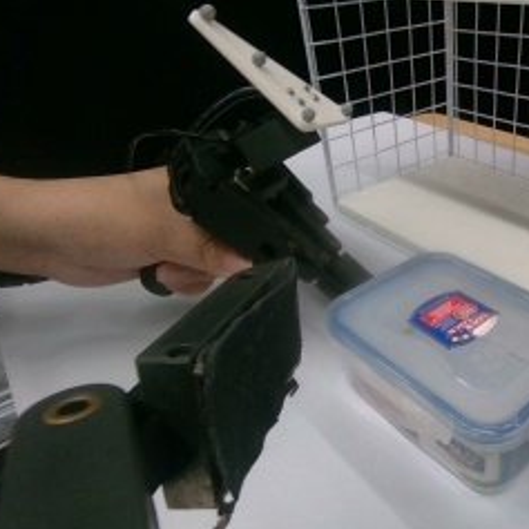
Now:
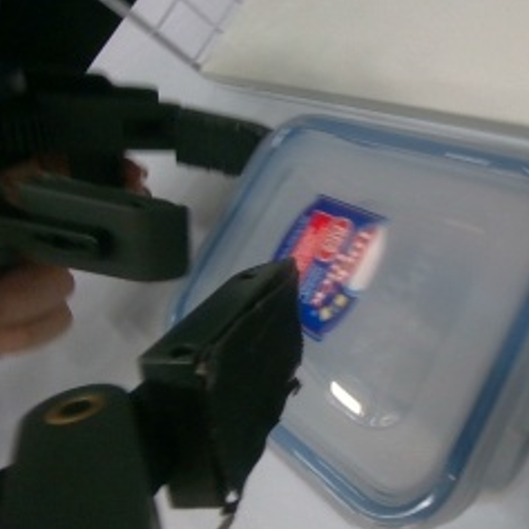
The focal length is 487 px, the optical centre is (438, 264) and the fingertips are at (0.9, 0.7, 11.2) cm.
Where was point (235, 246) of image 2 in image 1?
[388, 294]
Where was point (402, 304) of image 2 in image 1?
[503, 349]
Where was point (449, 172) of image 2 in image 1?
out of view
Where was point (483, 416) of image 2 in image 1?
out of view
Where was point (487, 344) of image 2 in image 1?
out of view
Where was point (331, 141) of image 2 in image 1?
[467, 270]
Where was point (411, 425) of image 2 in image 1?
[499, 397]
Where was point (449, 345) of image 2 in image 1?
[524, 372]
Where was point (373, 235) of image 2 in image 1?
[490, 317]
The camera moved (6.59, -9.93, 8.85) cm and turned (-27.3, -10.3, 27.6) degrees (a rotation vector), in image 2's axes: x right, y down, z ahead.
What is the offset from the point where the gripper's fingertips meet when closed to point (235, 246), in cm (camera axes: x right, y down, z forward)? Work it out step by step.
In image 1: (388, 294)
Lens distortion: small
Corrected for the turn = (388, 294) rotated by (27.3, 10.3, -27.6) degrees = (436, 59)
Parallax in x = 436 - 235 = 201 px
Pixels from centre = 436 - 438 = -2 px
Depth = (focal length · move right - pixels from centre · move ahead) / parallax = (487 · 6.59 - (-2) · 8.85) / 201 = (3209.33 - (-17.7)) / 201 = 3227.03 / 201 = 16.1 cm
Right of the camera = (x - centre x) · depth / focal length = (235 - 438) · 16.1 / 487 = -6.7 cm
Down from the camera = (y - centre y) · depth / focal length = (246 - 264) · 16.1 / 487 = -0.6 cm
From the fingertips = (right, down, depth) - fingertips = (-6.7, -0.6, 16.1) - (0.9, 0.7, 11.2) = (-7.6, -1.3, 4.9) cm
If I closed now, would that point be between the fingertips? no
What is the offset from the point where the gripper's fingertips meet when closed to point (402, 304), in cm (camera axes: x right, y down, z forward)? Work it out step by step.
In image 1: (503, 349)
Lens distortion: small
Corrected for the turn = (503, 349) rotated by (27.3, 10.3, -27.6) degrees = (575, 51)
Parallax in y = 51 - 304 = -253 px
Pixels from centre = 51 - 264 = -213 px
Depth = (focal length · move down - pixels from centre · move ahead) / parallax = (487 · (-9.93) - (-213) · 8.85) / (-253) = (-4835.91 - (-1885.05)) / (-253) = -2950.86 / (-253) = 11.7 cm
Right of the camera = (x - centre x) · depth / focal length = (402 - 438) · 11.7 / 487 = -0.9 cm
Down from the camera = (y - centre y) · depth / focal length = (304 - 264) · 11.7 / 487 = 1.0 cm
From the fingertips = (right, down, depth) - fingertips = (-0.9, 1.0, 11.7) - (0.9, 0.7, 11.2) = (-1.8, 0.3, 0.5) cm
If I closed now, would that point be between the fingertips? yes
